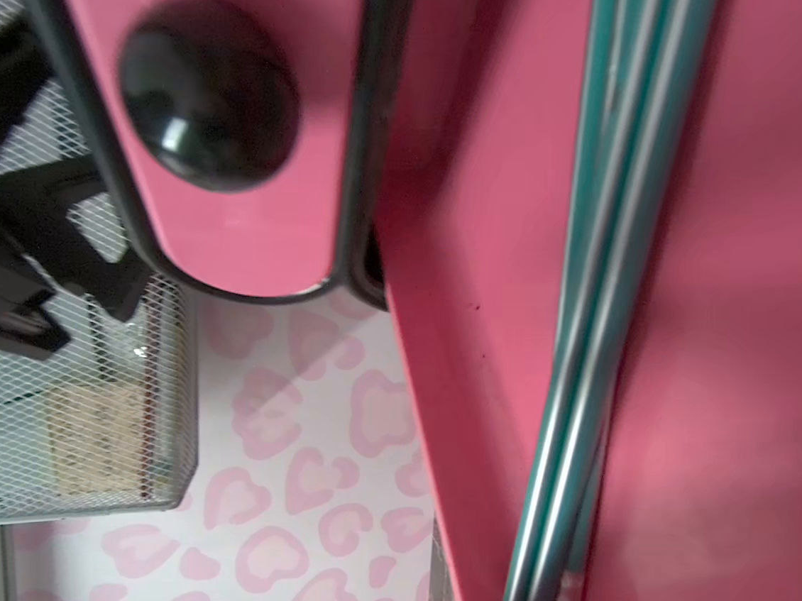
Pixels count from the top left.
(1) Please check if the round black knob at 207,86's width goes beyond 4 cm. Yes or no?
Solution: No
